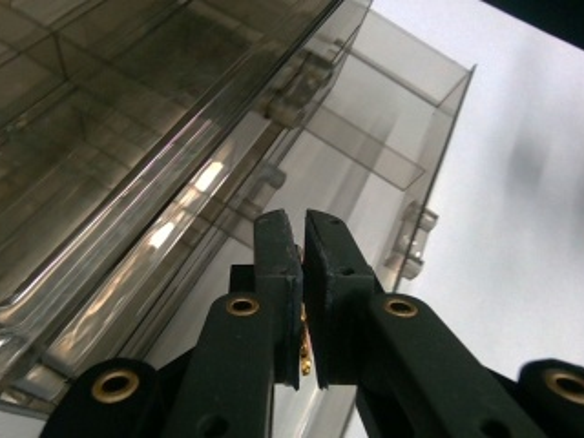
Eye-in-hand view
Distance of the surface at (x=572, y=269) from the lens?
The surface at (x=572, y=269) is at a depth of 0.253 m.
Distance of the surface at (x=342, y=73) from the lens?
The surface at (x=342, y=73) is at a depth of 0.279 m.
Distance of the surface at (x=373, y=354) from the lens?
The surface at (x=373, y=354) is at a depth of 0.072 m.
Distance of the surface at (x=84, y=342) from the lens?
The surface at (x=84, y=342) is at a depth of 0.081 m.
